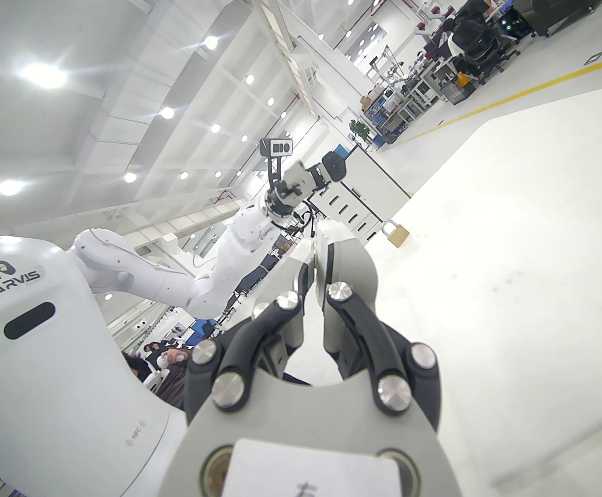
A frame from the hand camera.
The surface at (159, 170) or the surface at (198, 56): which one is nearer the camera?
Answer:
surface at (198, 56)
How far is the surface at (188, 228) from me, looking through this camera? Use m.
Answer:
5.85
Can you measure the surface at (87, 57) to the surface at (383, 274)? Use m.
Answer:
3.75
